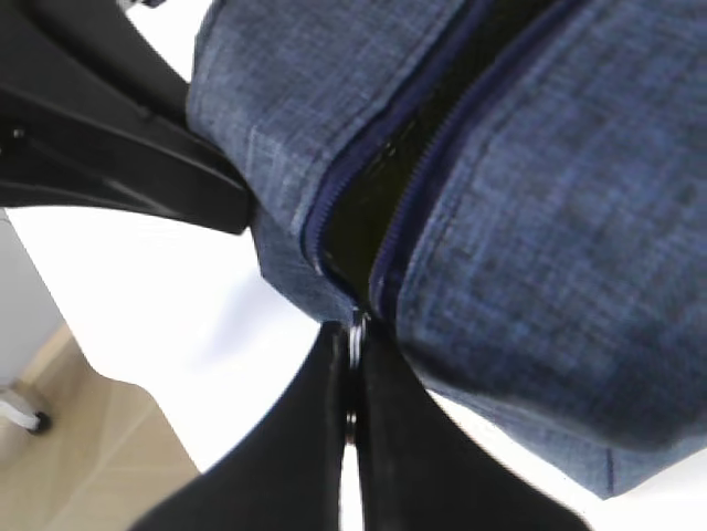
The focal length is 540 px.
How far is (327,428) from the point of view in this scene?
0.254ft

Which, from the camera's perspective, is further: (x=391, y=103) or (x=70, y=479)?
(x=70, y=479)

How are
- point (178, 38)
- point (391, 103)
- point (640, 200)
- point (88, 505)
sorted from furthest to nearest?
point (88, 505) → point (178, 38) → point (391, 103) → point (640, 200)

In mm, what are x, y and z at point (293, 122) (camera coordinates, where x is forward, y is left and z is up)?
(107, 12, 24)

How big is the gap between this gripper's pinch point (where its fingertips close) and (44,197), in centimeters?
9.1

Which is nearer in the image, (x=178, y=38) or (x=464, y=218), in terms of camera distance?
(x=464, y=218)

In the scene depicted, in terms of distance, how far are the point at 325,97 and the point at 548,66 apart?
0.135 ft

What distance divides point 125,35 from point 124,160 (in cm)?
2.8

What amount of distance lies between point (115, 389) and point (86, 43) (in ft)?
4.878

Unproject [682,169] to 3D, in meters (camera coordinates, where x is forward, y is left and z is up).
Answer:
(0.077, -0.046, 0.011)

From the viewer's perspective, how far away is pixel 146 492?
1258 millimetres

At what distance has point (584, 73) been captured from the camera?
3.35 inches

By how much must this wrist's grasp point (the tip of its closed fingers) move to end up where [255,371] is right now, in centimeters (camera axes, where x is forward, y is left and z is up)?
(18.9, 5.6, -4.6)

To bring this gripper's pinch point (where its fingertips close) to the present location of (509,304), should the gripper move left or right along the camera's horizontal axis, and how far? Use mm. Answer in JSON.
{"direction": "right", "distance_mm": 26}

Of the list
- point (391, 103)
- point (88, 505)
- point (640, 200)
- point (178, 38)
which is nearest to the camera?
point (640, 200)

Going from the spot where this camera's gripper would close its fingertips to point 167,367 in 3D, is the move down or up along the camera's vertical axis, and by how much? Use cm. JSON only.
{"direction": "down", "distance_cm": 5.1}

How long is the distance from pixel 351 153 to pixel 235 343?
243 millimetres

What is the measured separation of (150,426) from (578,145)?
4.671 ft

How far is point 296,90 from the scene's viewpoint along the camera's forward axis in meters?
0.108

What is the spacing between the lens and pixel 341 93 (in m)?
0.105

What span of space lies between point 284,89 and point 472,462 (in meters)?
0.077

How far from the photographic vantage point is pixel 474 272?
90mm

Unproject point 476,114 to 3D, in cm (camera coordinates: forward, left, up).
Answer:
(9.0, -2.0, 2.2)

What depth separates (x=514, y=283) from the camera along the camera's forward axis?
0.087 metres

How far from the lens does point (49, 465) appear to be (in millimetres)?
1441

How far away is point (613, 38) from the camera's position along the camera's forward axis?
0.278 feet

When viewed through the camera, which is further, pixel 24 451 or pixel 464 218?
pixel 24 451
